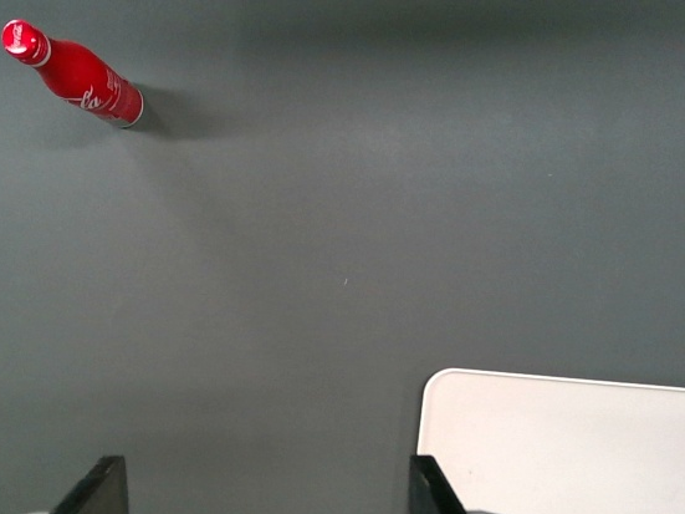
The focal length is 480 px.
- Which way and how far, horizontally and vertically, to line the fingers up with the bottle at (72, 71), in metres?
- 0.184 meters left and 0.217 meters up
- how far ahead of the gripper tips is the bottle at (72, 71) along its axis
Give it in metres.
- approximately 0.289 meters
